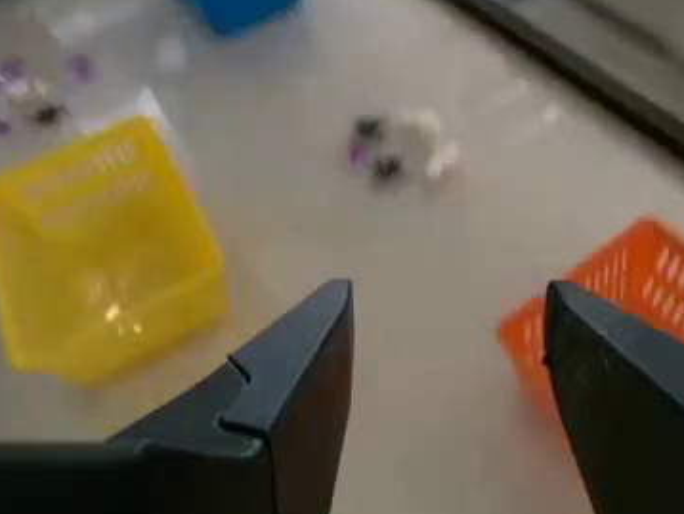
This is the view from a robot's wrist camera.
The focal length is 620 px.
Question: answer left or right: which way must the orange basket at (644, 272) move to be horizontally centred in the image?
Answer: left

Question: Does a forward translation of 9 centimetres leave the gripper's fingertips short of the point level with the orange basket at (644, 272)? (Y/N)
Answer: Y.

